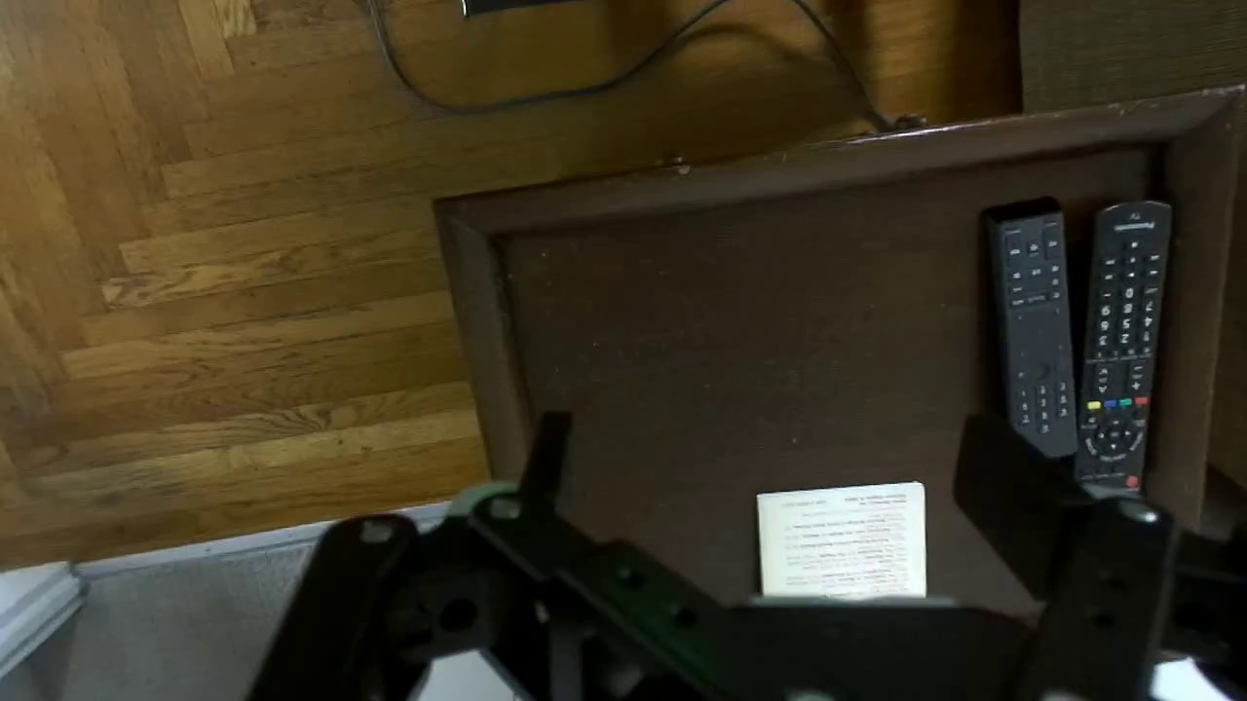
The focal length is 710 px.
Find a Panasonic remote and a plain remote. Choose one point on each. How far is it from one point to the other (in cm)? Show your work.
Panasonic remote: pixel (1123, 320), depth: about 47.3 cm
Plain remote: pixel (1039, 320), depth: about 47.8 cm
Difference across the image: about 5.3 cm
Depth difference = 47.8 - 47.3 = 0.5 cm
Straight-line distance = sqrt(difference across the image^2 + depth difference^2) = sqrt(5.3^2 + 0.5^2) = 5.3 cm
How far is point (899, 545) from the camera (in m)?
0.54
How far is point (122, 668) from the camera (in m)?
1.36
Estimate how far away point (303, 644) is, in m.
0.09
